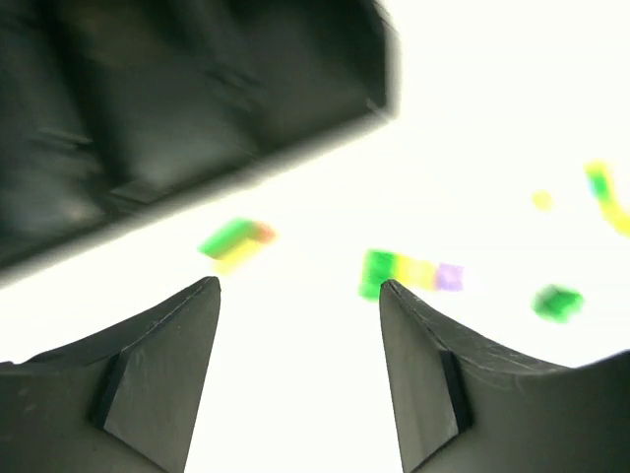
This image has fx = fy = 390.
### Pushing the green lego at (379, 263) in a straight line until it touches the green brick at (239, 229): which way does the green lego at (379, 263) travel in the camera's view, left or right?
Left

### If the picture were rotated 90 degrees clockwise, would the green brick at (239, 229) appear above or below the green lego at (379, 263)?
Above

